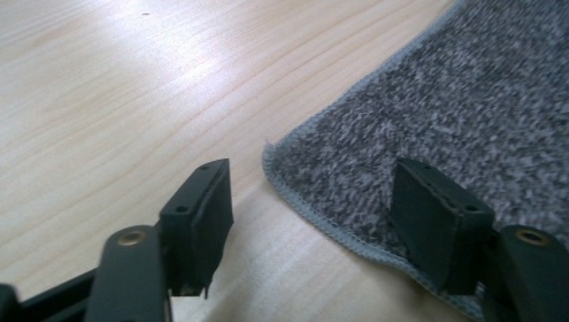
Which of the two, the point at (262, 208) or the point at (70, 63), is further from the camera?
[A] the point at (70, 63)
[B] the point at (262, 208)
A
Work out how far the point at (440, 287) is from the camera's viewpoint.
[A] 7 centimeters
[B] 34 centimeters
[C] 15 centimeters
A
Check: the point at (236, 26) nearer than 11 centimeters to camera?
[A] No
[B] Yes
A
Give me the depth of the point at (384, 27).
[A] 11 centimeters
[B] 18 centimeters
B
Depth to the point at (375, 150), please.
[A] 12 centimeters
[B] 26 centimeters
A
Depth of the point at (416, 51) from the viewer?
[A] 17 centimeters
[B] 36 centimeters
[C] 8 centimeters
A
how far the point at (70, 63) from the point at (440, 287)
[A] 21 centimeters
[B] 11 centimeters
A
